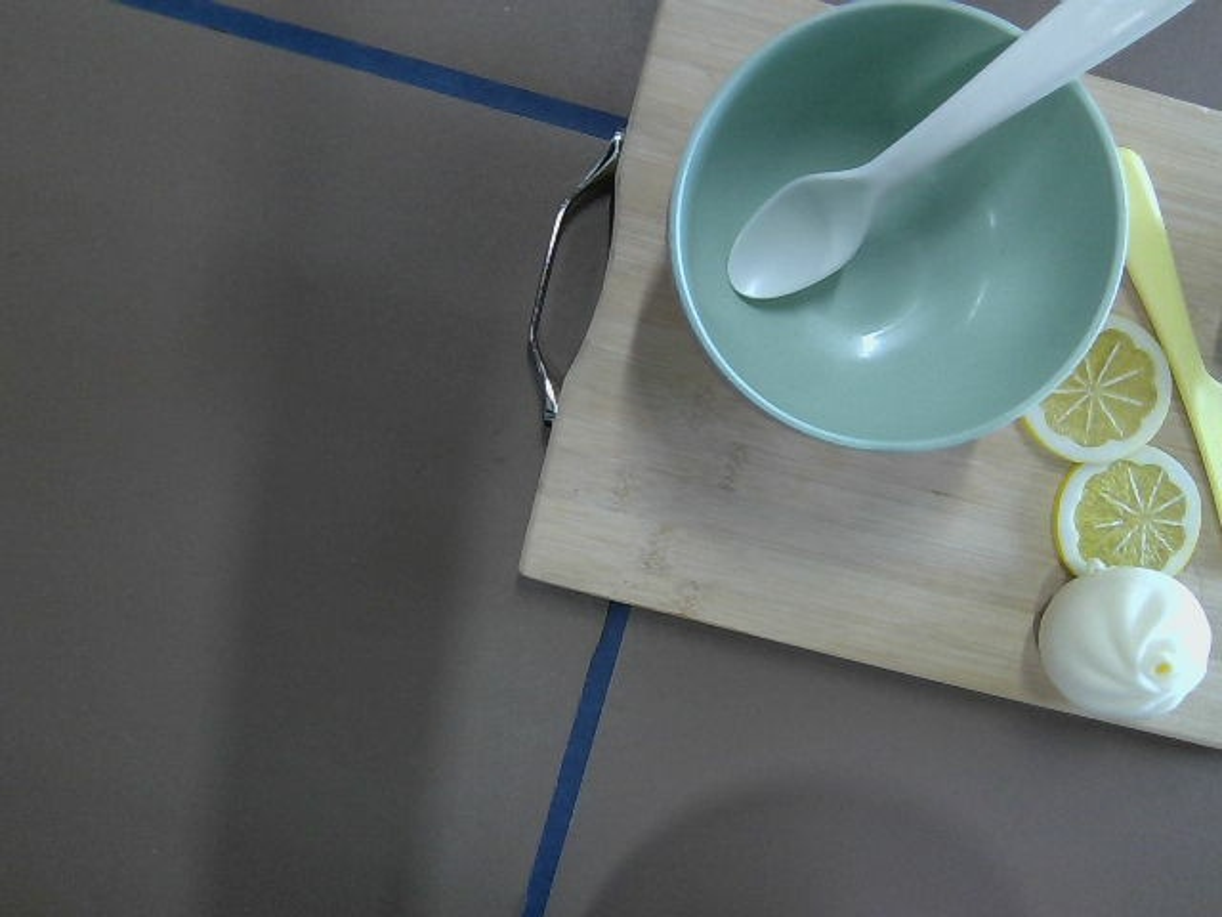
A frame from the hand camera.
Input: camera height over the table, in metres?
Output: About 0.351 meters.
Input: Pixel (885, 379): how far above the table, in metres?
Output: About 0.043 meters.
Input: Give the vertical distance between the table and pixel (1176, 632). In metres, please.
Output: About 0.036 meters.
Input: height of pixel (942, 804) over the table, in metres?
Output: About 0.000 meters.
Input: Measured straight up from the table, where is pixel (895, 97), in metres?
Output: About 0.050 meters.
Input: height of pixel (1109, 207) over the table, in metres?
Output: About 0.079 meters.
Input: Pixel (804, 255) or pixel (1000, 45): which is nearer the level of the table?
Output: Pixel (804, 255).
